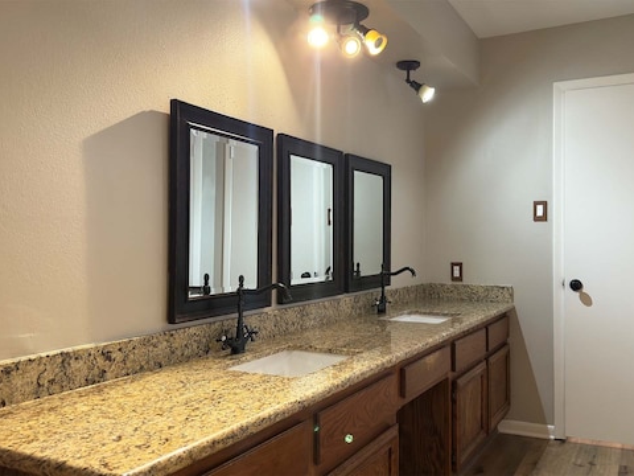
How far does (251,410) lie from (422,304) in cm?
227

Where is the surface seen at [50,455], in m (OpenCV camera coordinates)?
(-0.47, 0.38, 1.03)

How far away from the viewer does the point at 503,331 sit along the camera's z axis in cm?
340

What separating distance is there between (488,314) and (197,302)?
1.74 meters

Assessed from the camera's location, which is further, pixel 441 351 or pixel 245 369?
pixel 441 351

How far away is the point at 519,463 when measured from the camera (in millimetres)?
3037

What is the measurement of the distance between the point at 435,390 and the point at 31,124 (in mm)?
1919

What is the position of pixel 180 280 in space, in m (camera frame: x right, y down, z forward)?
(-0.43, 0.13, 1.81)

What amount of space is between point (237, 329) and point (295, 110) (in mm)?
988

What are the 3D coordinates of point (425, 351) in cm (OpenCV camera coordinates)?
(42, 44, 222)

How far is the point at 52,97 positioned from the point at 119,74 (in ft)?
0.79

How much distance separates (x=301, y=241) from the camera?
2.48 m

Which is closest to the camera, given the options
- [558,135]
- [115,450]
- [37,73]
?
[115,450]

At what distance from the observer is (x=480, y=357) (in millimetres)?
2945

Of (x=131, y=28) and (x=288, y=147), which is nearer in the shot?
(x=131, y=28)

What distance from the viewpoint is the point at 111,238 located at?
63.3 inches

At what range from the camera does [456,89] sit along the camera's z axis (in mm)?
3703

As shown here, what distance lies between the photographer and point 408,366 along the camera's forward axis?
81.4 inches

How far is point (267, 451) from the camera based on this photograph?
131 cm

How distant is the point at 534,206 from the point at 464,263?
0.56 meters

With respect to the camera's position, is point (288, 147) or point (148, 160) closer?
point (148, 160)

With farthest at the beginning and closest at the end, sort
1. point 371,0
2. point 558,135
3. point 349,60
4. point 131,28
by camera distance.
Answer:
1. point 558,135
2. point 349,60
3. point 371,0
4. point 131,28

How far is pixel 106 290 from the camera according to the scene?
5.23ft
